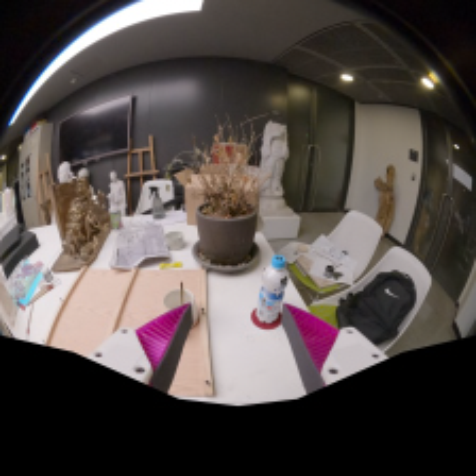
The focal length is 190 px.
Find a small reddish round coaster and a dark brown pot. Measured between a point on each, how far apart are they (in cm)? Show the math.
Small reddish round coaster: pixel (256, 319), depth: about 48.6 cm
Dark brown pot: pixel (222, 241), depth: about 62.6 cm
Gap in the image plane: about 24.3 cm
Depth gap = 62.6 - 48.6 = 14.0 cm
Total distance = sqrt(gap in the image plane^2 + depth gap^2) = sqrt(24.3^2 + 14.0^2) = 28.0 cm
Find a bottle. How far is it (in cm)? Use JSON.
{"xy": [275, 277], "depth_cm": 40.9}
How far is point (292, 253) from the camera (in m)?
1.336
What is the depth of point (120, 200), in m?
2.174
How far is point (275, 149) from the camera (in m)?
2.100
